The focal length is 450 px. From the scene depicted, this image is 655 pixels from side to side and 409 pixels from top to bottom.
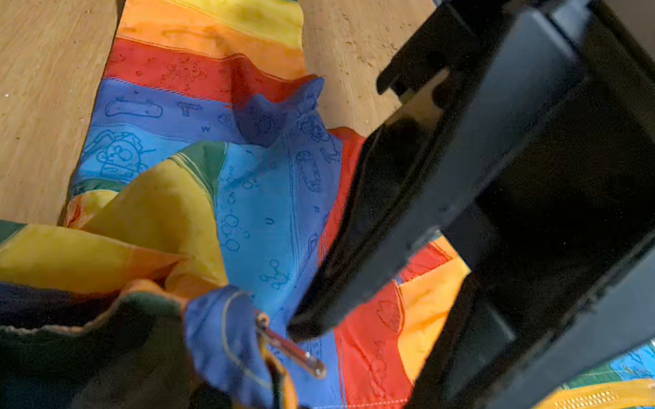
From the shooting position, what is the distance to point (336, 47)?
1.591 feet

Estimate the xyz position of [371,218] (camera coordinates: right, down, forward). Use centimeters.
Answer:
(1.1, 0.3, 12.2)

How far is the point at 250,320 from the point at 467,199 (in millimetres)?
55

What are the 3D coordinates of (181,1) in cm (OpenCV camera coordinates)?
(-14.0, -18.1, 40.3)

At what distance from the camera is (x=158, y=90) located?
0.34m

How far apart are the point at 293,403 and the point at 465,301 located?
49mm

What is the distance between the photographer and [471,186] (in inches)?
4.14

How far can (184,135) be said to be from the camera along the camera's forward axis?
1.078 feet

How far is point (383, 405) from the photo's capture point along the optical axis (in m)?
0.29

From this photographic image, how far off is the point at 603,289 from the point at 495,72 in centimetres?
4.6

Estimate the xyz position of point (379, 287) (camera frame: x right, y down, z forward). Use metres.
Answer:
(0.011, 0.017, 0.107)

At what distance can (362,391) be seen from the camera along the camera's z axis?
28.5cm

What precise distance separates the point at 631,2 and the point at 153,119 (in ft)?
0.95

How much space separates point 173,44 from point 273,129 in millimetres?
119

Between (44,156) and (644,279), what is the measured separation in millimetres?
322

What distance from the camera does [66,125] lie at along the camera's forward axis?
0.31 meters

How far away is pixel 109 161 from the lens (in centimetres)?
28.4

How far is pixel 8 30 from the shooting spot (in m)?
0.33
